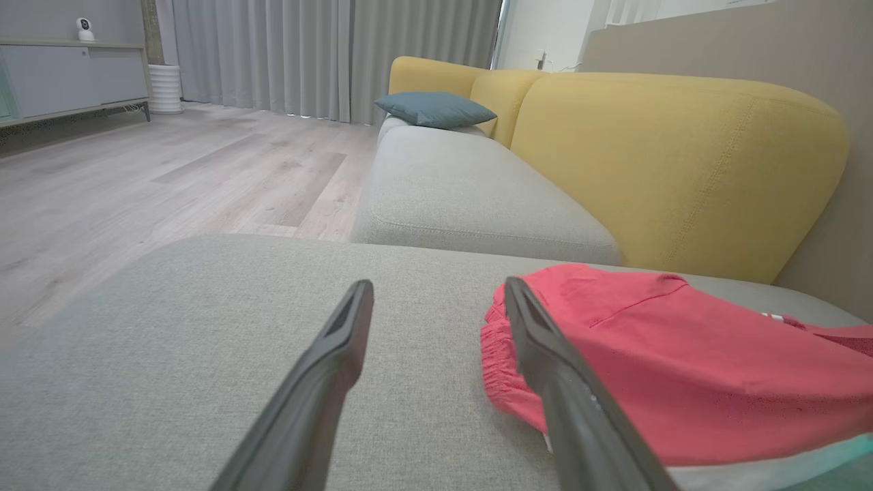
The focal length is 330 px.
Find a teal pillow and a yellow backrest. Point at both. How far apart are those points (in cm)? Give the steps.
Teal pillow: pixel (434, 110), depth ≈ 160.4 cm
Yellow backrest: pixel (696, 159), depth ≈ 59.2 cm
Difference in the image plane ≈ 72.5 cm
Depth difference = 160.4 - 59.2 = 101.2 cm
Distance = √(difference in the image plane² + depth difference²) = √(72.5² + 101.2²) = 124.5 cm
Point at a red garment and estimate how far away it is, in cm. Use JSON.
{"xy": [738, 389], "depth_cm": 21.1}
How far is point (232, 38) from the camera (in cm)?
307.8
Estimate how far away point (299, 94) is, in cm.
336.1
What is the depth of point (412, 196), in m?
0.684
